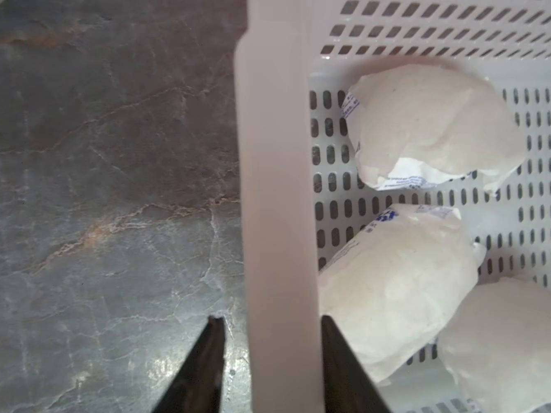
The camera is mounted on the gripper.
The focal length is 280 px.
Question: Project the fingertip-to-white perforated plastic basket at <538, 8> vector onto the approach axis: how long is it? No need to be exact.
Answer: 4 inches

